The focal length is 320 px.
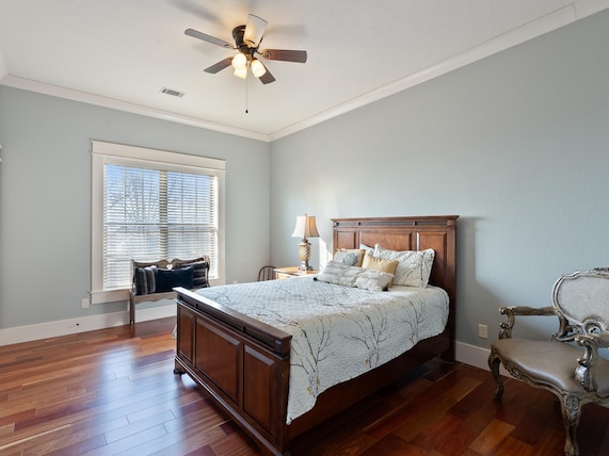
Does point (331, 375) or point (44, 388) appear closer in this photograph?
point (331, 375)

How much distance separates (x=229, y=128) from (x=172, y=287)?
8.55 ft

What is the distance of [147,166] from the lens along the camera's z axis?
4322mm

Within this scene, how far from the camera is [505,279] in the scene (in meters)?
2.78

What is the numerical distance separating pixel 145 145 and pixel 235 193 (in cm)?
147

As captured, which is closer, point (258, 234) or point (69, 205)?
point (69, 205)

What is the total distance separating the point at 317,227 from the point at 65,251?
3162 millimetres

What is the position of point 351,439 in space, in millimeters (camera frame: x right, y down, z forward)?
(280, 1270, 1918)

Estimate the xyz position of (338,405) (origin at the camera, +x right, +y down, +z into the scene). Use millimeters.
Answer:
(211, 1106, 1990)

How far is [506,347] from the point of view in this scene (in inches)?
88.5

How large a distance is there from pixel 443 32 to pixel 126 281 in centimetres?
446

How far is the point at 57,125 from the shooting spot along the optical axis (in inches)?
144

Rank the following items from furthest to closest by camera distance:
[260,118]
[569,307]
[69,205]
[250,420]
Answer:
[260,118]
[69,205]
[569,307]
[250,420]

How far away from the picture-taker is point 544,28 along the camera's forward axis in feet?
8.25

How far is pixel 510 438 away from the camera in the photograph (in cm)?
195

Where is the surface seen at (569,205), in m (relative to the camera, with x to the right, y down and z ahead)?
(1.99, -0.17, 2.44)

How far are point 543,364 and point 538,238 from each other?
1.07 metres

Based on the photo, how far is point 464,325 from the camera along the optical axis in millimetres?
3034

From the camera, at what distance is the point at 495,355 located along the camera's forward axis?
91.9 inches

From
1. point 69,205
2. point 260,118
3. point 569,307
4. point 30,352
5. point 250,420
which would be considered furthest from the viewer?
point 260,118

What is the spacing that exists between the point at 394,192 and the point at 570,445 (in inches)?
97.5

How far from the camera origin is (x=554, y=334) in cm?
245
